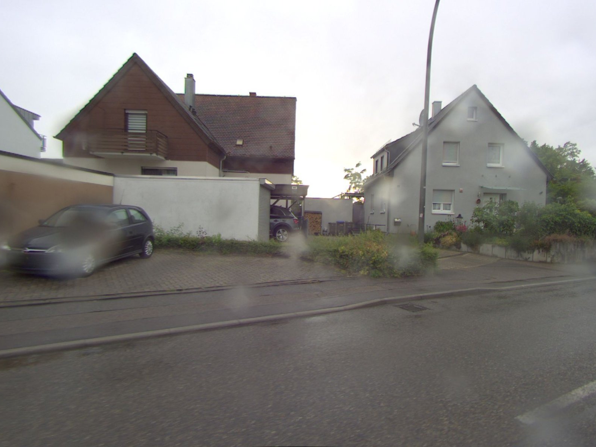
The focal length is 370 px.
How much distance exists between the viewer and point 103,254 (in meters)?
8.25

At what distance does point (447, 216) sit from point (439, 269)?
36.0ft

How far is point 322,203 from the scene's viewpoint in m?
27.3

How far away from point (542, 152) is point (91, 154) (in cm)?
4502

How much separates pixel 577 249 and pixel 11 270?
66.0 ft

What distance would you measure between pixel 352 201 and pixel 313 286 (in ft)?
82.3

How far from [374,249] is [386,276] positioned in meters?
0.71

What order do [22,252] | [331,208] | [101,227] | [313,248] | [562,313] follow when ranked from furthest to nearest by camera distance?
[331,208]
[313,248]
[101,227]
[22,252]
[562,313]

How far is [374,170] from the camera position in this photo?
88.0 feet

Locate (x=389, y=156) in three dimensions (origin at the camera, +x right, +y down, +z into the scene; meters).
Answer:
(5.79, -4.10, 23.32)

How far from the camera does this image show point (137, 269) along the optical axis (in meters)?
8.28

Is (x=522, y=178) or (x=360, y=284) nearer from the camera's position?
(x=360, y=284)

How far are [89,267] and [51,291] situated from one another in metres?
1.47

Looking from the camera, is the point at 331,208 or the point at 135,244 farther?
the point at 331,208

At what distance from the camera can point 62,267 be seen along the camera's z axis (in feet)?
23.7

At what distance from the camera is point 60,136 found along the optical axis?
18.4 metres

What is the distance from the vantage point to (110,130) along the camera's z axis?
55.6 feet

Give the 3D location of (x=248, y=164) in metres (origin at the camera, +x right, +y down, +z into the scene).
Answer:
(-3.12, -3.55, 23.07)

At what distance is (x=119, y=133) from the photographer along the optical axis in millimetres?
17019

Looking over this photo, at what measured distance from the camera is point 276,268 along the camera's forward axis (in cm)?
913

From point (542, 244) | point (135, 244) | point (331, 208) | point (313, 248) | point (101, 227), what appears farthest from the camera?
point (331, 208)

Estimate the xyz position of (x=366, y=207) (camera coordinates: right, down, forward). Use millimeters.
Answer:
(5281, -1194, 28380)

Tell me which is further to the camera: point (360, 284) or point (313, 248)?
point (313, 248)
